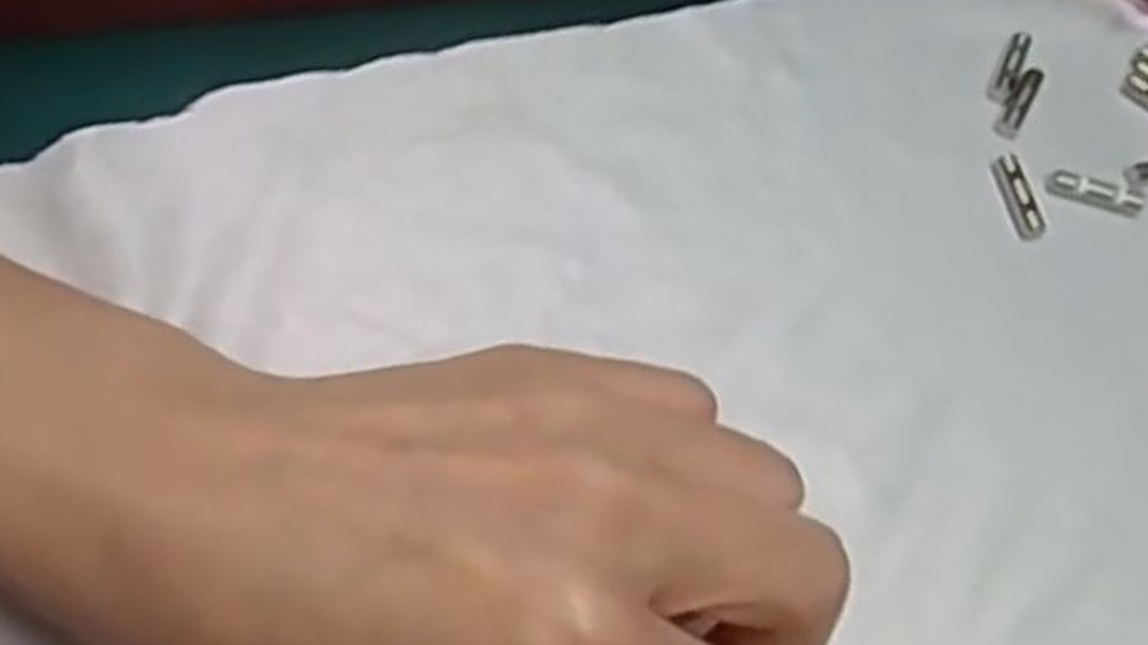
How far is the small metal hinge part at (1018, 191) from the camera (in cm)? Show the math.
Endpoints: (1001, 155), (1036, 239)
True size: about 2.1 cm
Size in pixels = sqrt((1036 - 1001)^2 + (239 - 155)^2) = 91 px
Focal length: about 1170 px
Depth = focal length * true size / size in pixels = 1170 * 2.1 / 91 = 27.0 cm
